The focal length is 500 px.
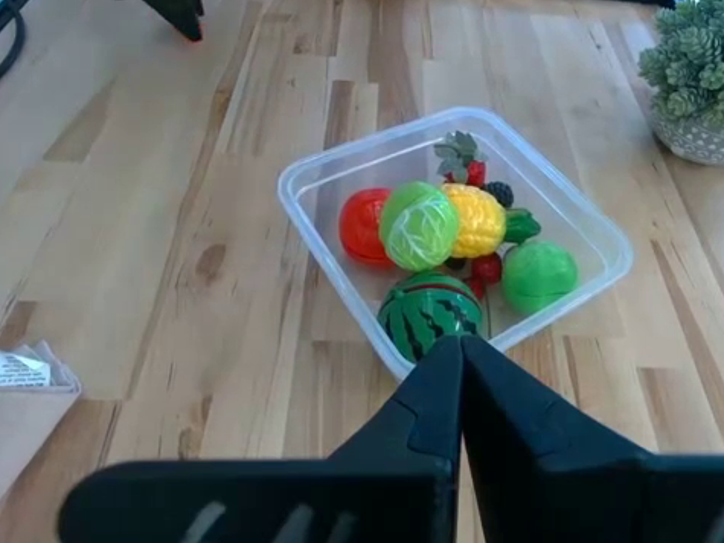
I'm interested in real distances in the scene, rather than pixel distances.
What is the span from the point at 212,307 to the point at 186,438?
9.0 centimetres

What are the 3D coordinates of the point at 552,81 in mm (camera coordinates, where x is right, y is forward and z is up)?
(216, 538, 215)

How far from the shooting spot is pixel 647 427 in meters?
0.302

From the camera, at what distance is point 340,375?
0.321m

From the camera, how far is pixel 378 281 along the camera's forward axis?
1.181 ft

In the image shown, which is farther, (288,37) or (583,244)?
(288,37)

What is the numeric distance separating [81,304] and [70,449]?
0.326 ft

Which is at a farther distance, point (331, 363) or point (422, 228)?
point (331, 363)

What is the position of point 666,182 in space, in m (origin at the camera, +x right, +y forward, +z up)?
(0.292, 0.443, 0.086)

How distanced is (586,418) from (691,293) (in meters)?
0.380

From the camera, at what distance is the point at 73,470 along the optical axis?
285mm

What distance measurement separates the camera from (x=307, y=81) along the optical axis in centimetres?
51.6

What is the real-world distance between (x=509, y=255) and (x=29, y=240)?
34.6cm

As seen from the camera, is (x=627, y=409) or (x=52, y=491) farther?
(x=627, y=409)

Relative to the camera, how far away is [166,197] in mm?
411

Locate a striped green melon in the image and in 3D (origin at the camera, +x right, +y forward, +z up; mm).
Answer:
(432, 314), at (39, 271, -24)

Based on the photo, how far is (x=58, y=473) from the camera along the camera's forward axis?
28.4cm

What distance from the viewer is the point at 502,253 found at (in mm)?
369
